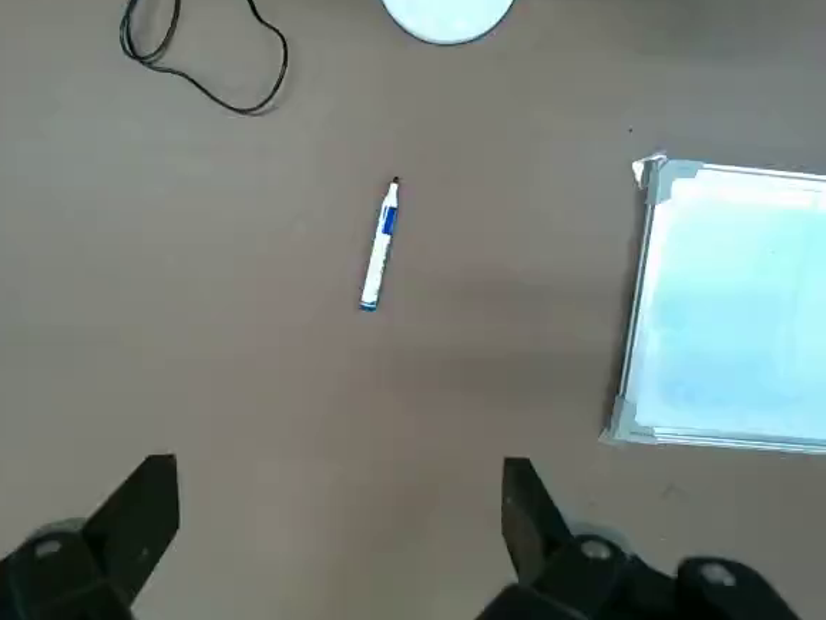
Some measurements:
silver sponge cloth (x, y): Not in the image.
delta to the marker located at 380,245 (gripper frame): Right: 1 cm, up: 4 cm and forward: 40 cm.
